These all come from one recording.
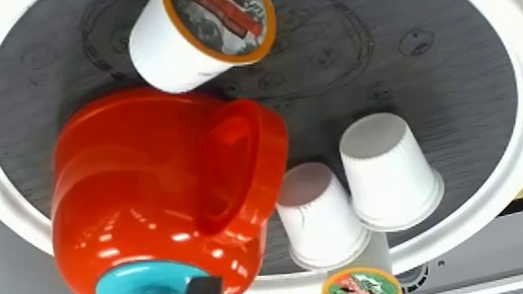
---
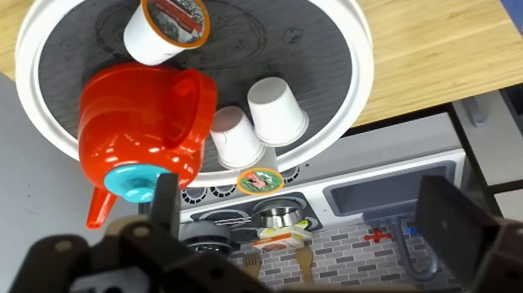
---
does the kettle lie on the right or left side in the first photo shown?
left
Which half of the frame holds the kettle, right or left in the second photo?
left
